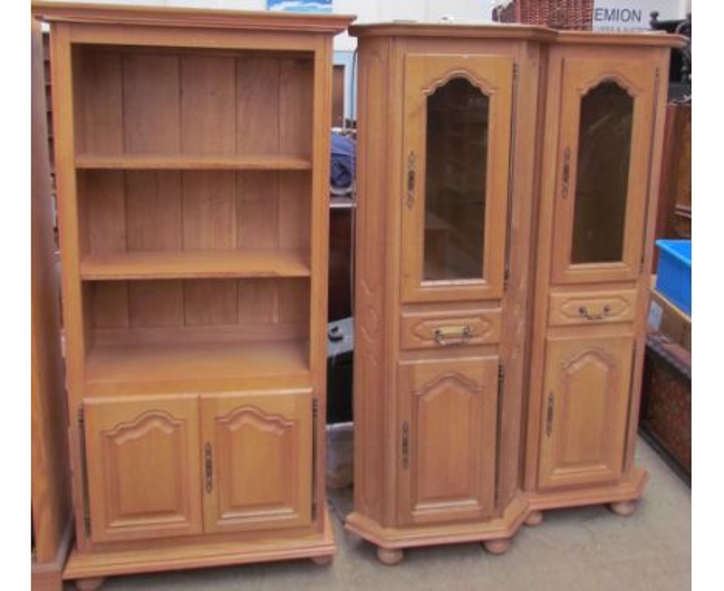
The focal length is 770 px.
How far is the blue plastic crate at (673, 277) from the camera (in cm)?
287.7
